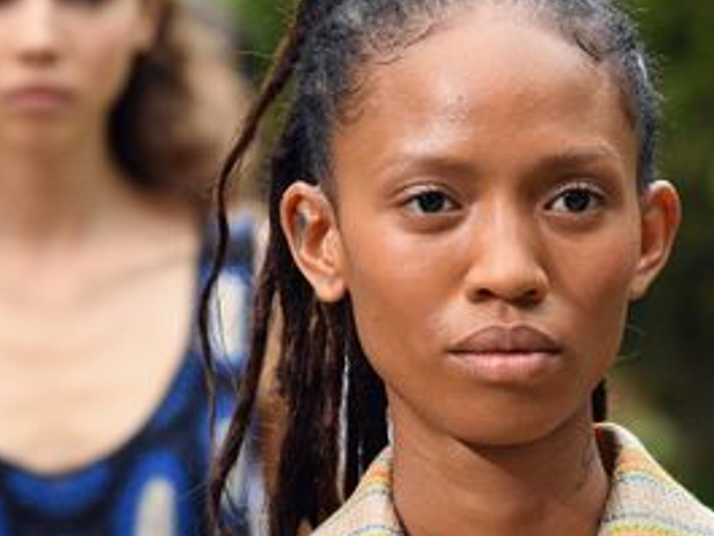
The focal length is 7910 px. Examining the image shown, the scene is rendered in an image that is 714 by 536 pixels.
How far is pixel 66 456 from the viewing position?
24.3ft

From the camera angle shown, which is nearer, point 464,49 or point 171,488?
point 464,49

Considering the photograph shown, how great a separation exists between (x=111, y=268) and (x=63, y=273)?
0.06 metres

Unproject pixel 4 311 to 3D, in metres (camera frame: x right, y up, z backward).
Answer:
(-0.34, -0.04, -7.64)

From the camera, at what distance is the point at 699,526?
4595mm

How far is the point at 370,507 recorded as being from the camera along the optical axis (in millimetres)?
4700

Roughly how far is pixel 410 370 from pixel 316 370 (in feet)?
1.60

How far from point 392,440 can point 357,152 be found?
0.26 metres

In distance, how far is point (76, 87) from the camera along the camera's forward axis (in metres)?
7.53

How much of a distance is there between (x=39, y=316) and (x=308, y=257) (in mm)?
2778

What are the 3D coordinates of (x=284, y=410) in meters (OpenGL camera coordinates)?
(-0.05, -0.09, -5.06)

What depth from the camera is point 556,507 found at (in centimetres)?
464

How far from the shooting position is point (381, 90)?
4596 millimetres

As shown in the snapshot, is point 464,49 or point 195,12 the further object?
point 195,12

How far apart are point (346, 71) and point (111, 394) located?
2806 millimetres

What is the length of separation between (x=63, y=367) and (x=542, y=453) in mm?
2955

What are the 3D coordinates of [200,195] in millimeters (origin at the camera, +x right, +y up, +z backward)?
(-157, 73, -7937)

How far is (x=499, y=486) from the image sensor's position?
461 cm

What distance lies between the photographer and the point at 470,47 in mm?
4515

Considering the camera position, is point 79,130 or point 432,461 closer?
point 432,461

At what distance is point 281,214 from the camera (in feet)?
16.2
